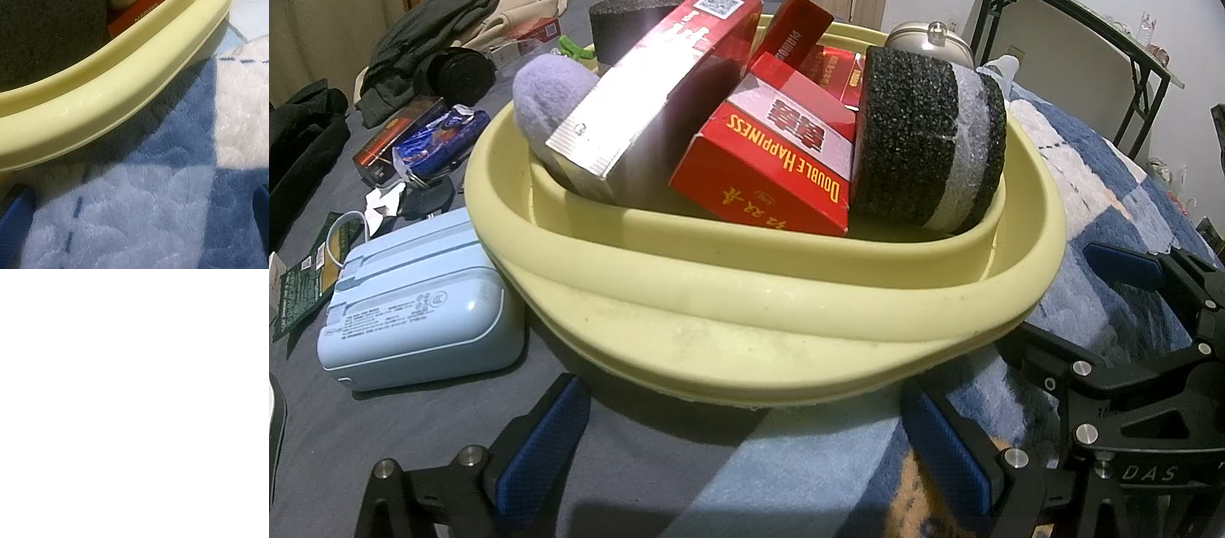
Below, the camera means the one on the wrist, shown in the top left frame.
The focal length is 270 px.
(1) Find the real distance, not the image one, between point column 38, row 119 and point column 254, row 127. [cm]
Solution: It comes to 10.8 centimetres.
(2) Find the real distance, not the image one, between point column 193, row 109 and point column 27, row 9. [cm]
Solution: It comes to 9.9 centimetres.
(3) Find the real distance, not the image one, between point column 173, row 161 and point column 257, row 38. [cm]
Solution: It comes to 11.8 centimetres.
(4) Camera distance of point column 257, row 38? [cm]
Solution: Approximately 17.3 centimetres.
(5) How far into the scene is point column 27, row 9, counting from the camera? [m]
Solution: Around 0.111 metres.
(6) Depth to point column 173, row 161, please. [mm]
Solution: Looks like 126 millimetres.
